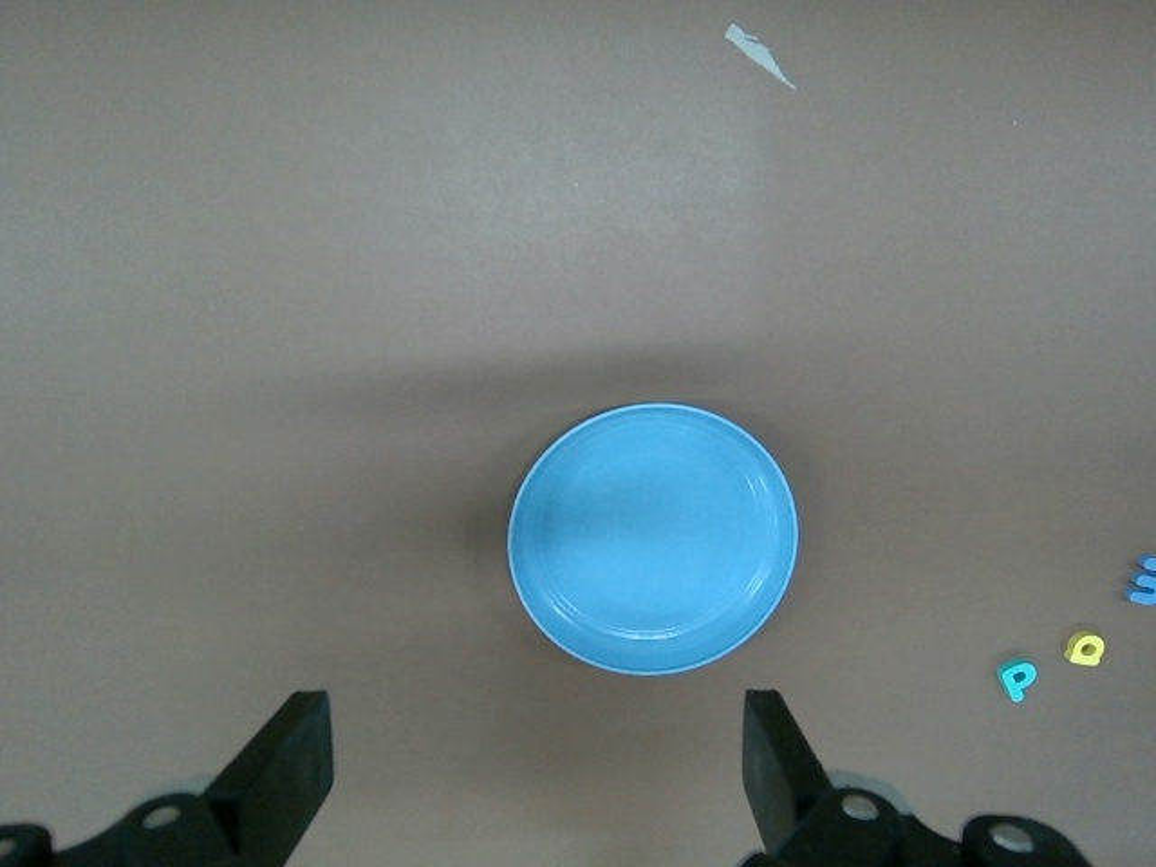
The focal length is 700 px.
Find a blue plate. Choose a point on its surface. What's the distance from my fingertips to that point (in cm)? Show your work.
Where the fingertips would meet: pixel (539, 706), depth ≈ 16.4 cm
Blue plate: pixel (656, 524), depth ≈ 49.2 cm
Forward = object depth − fingertip depth = 49.2 − 16.4 = 32.8 cm
Right of the fingertips ≈ 6.1 cm
Down from the fingertips ≈ -0.4 cm
Total distance = √(forward² + right² + down²) = √(32.8² + 6.1² + (-0.4)²) = 33.4 cm
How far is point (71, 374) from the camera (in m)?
0.455
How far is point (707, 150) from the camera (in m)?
0.438
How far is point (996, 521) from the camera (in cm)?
50.8
